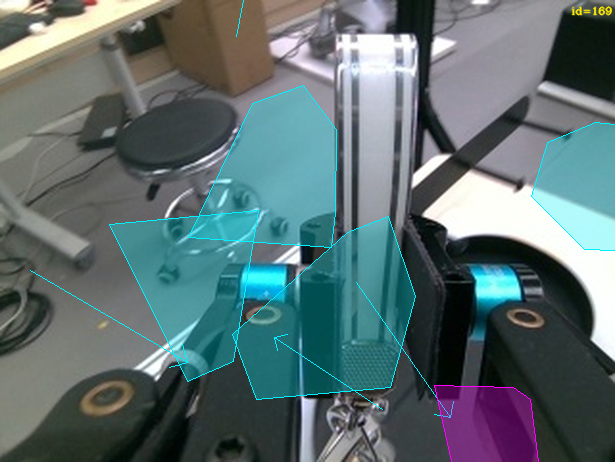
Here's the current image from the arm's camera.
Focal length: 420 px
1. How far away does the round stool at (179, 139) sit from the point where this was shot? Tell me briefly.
Roughly 103 cm from the viewpoint.
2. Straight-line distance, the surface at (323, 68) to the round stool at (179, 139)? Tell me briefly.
About 136 cm, straight-line.
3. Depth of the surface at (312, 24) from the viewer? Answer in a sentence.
The surface at (312, 24) sits about 259 cm away.
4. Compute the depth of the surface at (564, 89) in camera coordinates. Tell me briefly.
174 cm, roughly.
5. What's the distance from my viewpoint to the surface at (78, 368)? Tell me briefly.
Close to 113 cm.
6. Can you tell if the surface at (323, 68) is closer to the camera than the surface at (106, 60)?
no
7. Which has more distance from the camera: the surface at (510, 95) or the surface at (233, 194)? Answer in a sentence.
The surface at (510, 95) is the farther one.
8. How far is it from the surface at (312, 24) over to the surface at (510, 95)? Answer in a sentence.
That's roughly 135 cm.
